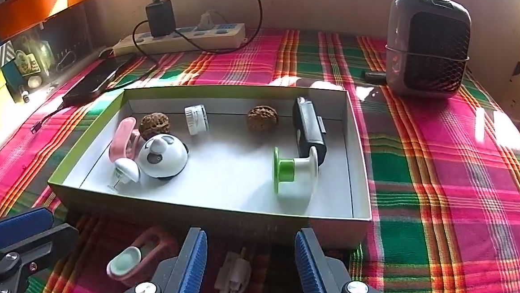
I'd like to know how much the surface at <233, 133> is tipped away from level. 1 deg
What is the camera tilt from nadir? 49 deg
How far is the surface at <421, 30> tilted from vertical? 9 deg
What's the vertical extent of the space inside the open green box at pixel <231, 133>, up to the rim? 3.4 cm
